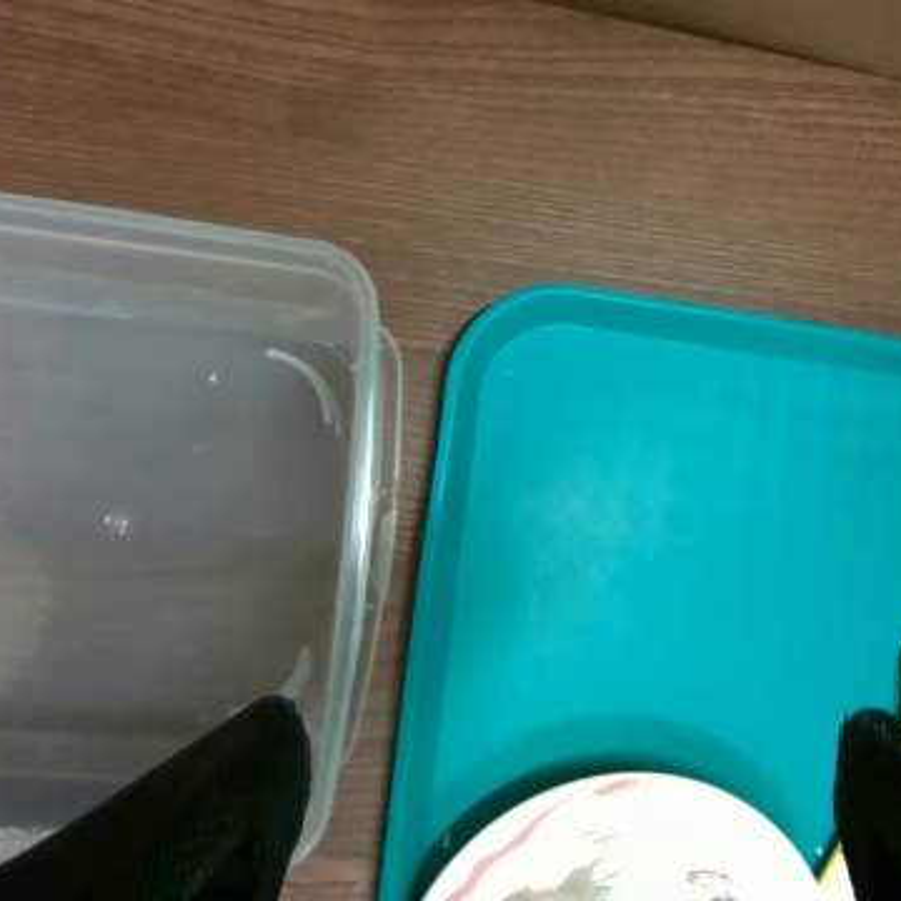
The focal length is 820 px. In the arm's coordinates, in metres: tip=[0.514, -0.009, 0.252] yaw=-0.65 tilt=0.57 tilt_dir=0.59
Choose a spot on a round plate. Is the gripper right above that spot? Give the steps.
Round plate: pixel (626, 837)
Spot straight below the gripper: (451, 578)
Gap right in the picture ≈ 0.070 m
Gap up in the picture ≈ -0.104 m
Picture right, in the arm's axes = (cos(yaw), sin(yaw)) = (cos(-0.65), sin(-0.65)) = (0.796, -0.605)
Picture up, in the arm's axes = (-sin(yaw), cos(yaw)) = (0.605, 0.796)
Move = gap right * picture right + gap up * picture up = 0.070 * (0.796, -0.605) + (-0.104) * (0.605, 0.796) = (-0.007, -0.125) m
Target = tip + move = (0.514, -0.009) + (-0.007, -0.125) = (0.507, -0.134) m
Length of the move = sqrt((-0.007)^2 + (-0.125)^2) = 0.125 m
Lined up (within 0.02 m)? 0.125 >= 0.02, so no
